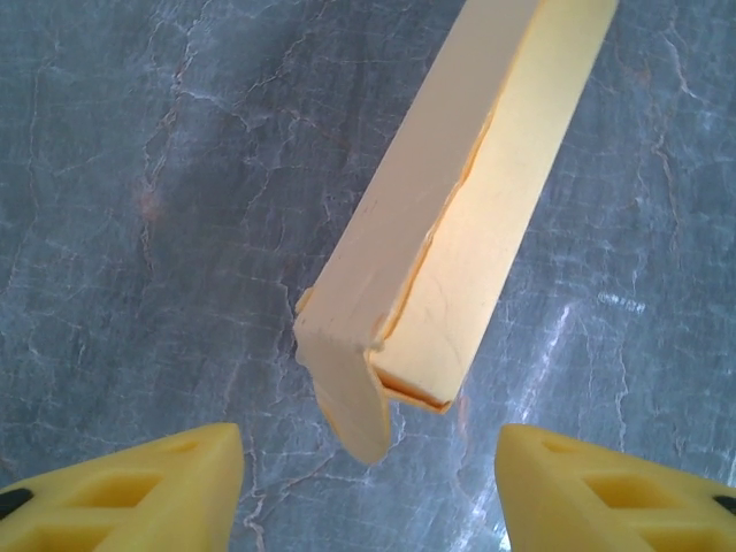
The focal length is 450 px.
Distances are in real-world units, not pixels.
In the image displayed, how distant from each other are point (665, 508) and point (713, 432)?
227mm

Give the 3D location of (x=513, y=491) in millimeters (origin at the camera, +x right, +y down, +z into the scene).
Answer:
(28, 40, 84)

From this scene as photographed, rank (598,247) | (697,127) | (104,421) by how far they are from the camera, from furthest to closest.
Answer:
(697,127), (598,247), (104,421)

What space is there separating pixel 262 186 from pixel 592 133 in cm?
18.6

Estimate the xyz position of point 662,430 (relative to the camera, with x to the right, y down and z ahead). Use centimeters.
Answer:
(15.4, 7.9, 22.9)

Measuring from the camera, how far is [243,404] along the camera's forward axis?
20.5cm

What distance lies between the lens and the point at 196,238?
0.215 m

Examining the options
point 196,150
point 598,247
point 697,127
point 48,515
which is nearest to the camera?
point 48,515

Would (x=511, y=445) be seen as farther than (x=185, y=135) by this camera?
No

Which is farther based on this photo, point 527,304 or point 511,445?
point 527,304

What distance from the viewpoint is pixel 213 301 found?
0.692 ft

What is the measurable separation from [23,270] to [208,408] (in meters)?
0.104

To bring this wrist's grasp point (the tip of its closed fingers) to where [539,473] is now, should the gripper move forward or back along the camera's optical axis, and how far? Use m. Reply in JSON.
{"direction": "back", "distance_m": 0.021}

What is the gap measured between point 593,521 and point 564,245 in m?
0.204

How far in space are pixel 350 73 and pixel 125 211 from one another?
134 mm

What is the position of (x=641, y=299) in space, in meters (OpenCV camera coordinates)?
(0.149, 0.012, 0.241)

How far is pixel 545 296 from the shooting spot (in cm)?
23.3

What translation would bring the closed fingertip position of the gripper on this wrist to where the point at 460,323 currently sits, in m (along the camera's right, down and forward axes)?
(0.024, -0.023, 0.022)

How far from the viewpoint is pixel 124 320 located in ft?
0.669

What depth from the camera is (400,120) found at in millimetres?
240

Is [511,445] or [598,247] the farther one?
[598,247]

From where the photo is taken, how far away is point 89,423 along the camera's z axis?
0.639ft

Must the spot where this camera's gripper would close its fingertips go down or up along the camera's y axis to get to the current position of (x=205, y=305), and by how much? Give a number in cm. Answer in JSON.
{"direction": "up", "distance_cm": 2.2}

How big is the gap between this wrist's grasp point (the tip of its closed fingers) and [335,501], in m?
0.128

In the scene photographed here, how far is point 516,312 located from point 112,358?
193 millimetres

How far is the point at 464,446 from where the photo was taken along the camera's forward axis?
0.215 metres

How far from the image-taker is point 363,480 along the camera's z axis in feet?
0.676
